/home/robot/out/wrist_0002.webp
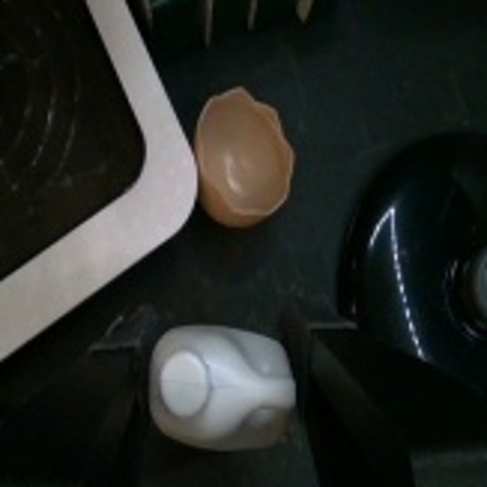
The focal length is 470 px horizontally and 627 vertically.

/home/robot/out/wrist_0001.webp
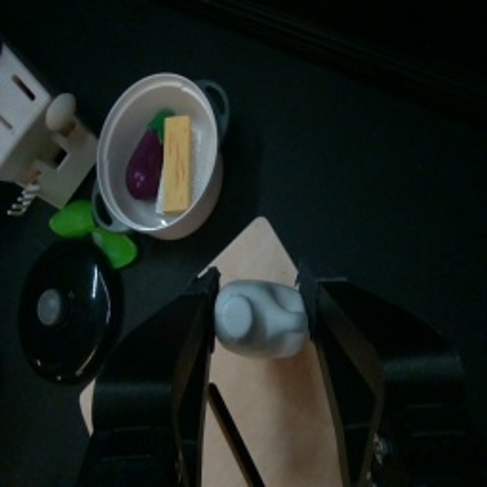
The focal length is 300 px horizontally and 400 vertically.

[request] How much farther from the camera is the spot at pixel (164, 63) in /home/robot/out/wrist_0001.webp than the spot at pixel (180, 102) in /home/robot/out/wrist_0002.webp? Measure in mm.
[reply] 127 mm
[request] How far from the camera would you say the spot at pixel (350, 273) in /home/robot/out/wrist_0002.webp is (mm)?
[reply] 204 mm
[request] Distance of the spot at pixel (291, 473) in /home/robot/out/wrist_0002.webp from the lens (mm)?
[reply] 188 mm
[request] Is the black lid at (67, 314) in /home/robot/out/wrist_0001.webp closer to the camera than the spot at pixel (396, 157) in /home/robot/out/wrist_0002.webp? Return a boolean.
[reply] false
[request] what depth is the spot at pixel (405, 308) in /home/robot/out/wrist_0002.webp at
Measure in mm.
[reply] 200 mm
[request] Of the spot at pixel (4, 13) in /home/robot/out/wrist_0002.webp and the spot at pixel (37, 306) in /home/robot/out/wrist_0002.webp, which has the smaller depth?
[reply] the spot at pixel (37, 306) in /home/robot/out/wrist_0002.webp
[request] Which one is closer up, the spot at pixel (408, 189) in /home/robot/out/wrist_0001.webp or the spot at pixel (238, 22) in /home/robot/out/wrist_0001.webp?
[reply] the spot at pixel (408, 189) in /home/robot/out/wrist_0001.webp
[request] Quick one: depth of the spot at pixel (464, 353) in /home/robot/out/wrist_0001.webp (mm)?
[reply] 231 mm
